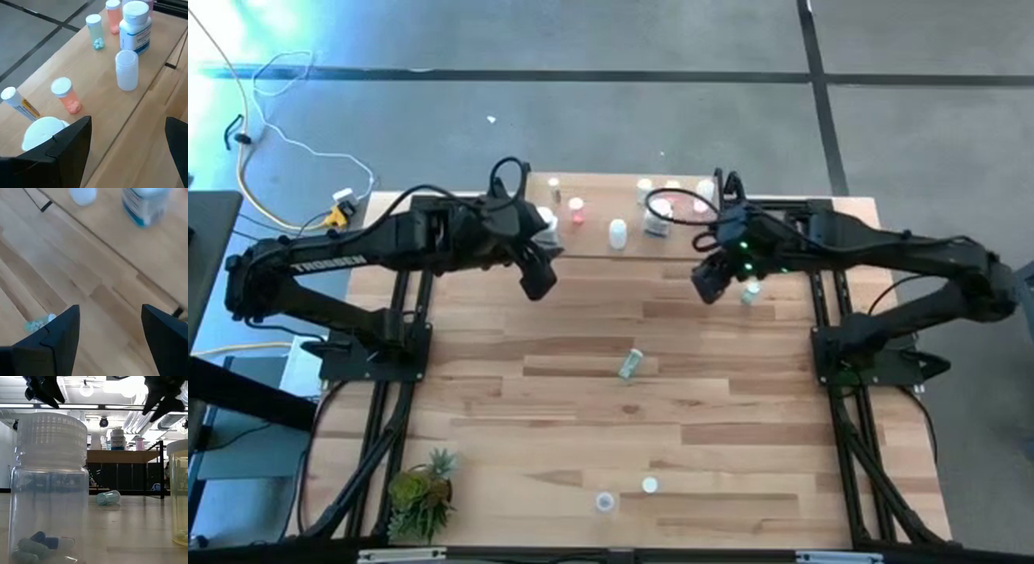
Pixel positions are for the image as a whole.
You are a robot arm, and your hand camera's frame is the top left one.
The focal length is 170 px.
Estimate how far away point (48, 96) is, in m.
0.282
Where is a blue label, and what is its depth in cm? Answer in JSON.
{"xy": [142, 41], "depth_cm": 28.9}
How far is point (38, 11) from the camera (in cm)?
219.0
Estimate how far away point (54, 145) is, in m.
0.067
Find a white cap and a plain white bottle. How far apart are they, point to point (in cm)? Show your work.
White cap: at (61, 85), depth ≈ 21.5 cm
Plain white bottle: at (127, 70), depth ≈ 23.4 cm
Gap across the image ≈ 8.7 cm
Depth gap = 23.4 − 21.5 = 1.9 cm
Total distance = √(gap across the image² + depth gap²) = √(8.7² + 1.9²) = 8.9 cm
